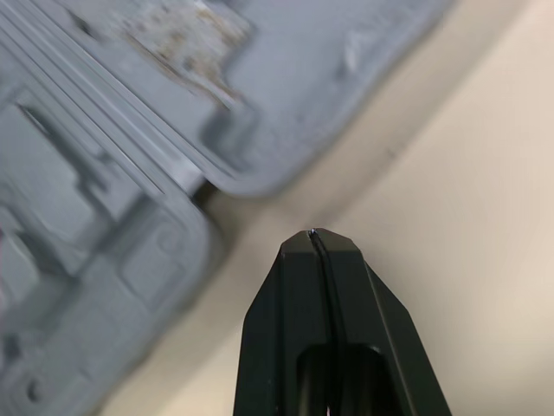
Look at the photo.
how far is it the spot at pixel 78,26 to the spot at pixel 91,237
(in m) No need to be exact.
about 0.09 m
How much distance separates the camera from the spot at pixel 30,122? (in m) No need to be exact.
about 0.13 m
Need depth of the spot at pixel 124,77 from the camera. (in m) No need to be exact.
about 0.12 m
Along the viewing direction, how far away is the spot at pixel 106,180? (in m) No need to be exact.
about 0.11 m
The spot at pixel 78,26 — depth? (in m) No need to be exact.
about 0.14 m
